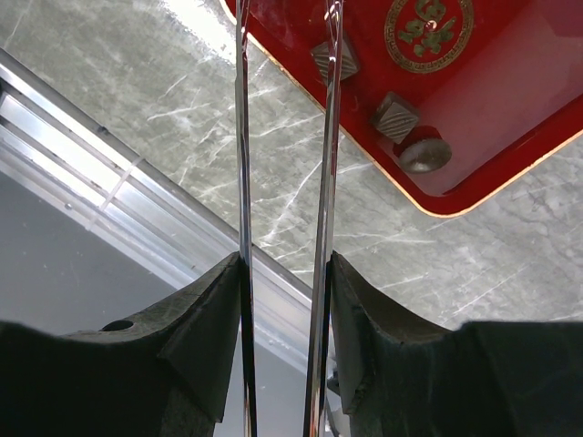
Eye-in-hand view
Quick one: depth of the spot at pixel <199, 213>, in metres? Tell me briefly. Roughly 0.317m from the viewpoint.
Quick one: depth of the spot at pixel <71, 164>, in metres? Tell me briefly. Roughly 0.299m from the viewpoint.
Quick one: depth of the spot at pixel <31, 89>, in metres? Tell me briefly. Roughly 0.270m from the viewpoint.
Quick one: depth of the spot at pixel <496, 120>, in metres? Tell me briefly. Roughly 0.255m from the viewpoint.
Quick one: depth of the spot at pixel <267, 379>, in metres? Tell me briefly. Roughly 0.427m from the viewpoint.
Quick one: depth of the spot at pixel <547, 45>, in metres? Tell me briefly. Roughly 0.229m from the viewpoint.
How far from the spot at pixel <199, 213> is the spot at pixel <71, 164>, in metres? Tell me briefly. Looks like 0.113m.
